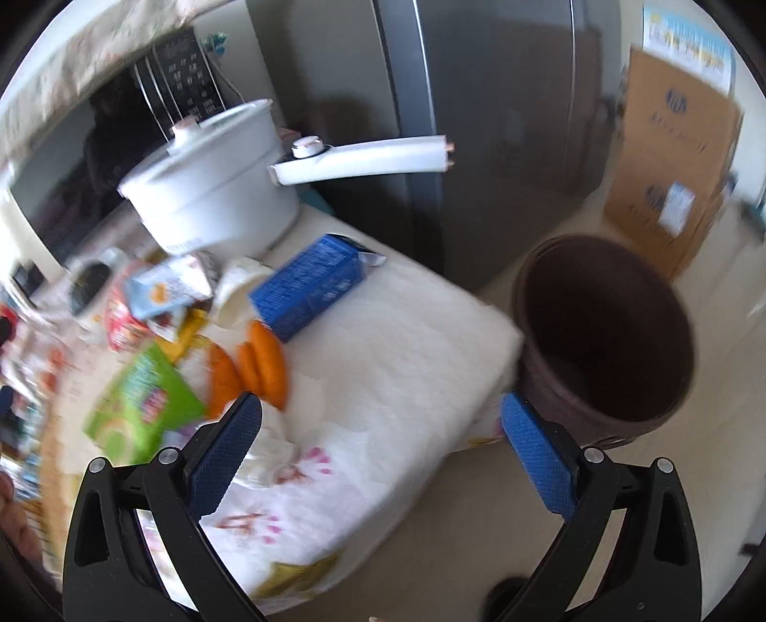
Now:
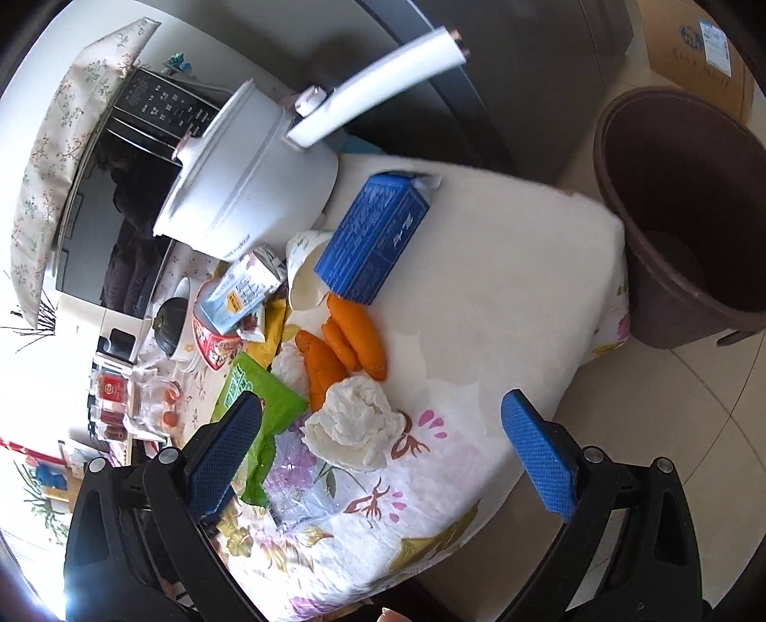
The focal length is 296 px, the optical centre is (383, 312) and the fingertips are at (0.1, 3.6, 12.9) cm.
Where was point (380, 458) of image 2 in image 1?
[265, 478]
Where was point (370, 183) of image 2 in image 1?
[324, 239]
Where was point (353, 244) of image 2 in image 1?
[290, 285]
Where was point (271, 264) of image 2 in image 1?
[208, 273]
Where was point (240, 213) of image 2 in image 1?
[203, 214]
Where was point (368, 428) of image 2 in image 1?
[260, 449]
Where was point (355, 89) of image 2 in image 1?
[348, 156]
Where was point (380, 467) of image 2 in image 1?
[264, 486]
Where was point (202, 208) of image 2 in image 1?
[176, 192]
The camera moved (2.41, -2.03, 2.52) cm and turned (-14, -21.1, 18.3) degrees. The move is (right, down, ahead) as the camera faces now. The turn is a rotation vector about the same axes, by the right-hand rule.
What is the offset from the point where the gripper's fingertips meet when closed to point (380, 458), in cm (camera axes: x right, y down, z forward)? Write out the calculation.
Match in image 1: (265, 478)
Lens distortion: too large to triangulate
Estimated depth: about 18.6 cm
Right of the camera: about -0.2 cm
Down from the camera: about 10.0 cm
From the fingertips = (right, down, depth) - fingertips = (-0.2, 10.0, 18.6) - (0.1, 3.6, 12.9) = (-0.3, 6.4, 5.7) cm
Between the fingers? no
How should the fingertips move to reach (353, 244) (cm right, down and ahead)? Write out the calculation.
Match in image 1: (290, 285)
Lens distortion: too large to triangulate
Estimated depth: about 23.7 cm
Right of the camera: about -2.5 cm
Down from the camera: about -5.6 cm
From the fingertips = (right, down, depth) - fingertips = (-2.5, -5.6, 23.7) - (0.1, 3.6, 12.9) = (-2.6, -9.2, 10.8) cm
Between the fingers? no
